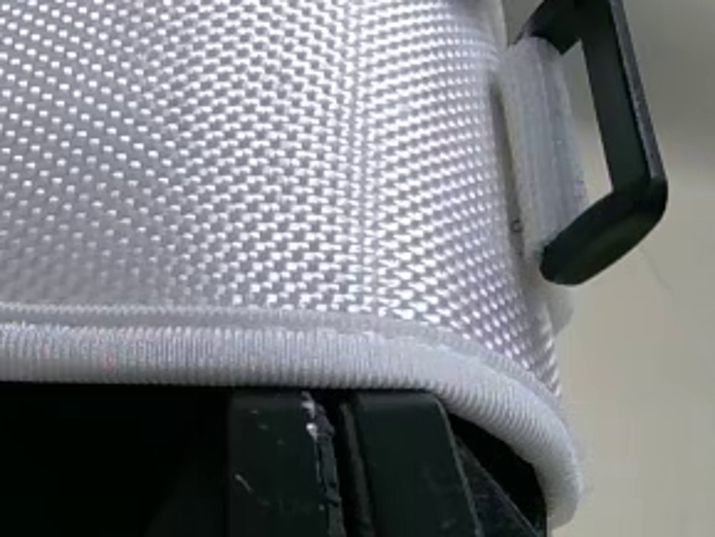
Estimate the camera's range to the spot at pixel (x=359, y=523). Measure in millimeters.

64 millimeters

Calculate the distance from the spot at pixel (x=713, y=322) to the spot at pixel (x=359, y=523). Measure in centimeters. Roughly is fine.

10 centimeters

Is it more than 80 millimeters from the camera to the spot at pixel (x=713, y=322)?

yes

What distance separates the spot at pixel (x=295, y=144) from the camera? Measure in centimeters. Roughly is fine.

9 centimeters

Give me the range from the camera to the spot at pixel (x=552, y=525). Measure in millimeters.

107 millimeters

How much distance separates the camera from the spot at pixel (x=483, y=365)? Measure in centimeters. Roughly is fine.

9 centimeters

